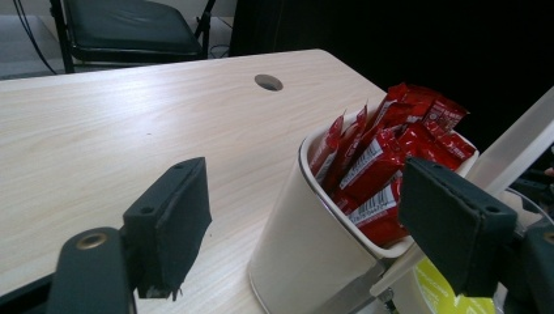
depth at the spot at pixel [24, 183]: 9.1 in
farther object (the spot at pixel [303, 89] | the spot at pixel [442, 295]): the spot at pixel [303, 89]
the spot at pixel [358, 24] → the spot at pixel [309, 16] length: 10.8 in
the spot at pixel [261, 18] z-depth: 53.7 in
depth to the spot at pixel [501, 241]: 2.5 in
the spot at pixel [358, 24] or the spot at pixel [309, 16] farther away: the spot at pixel [309, 16]
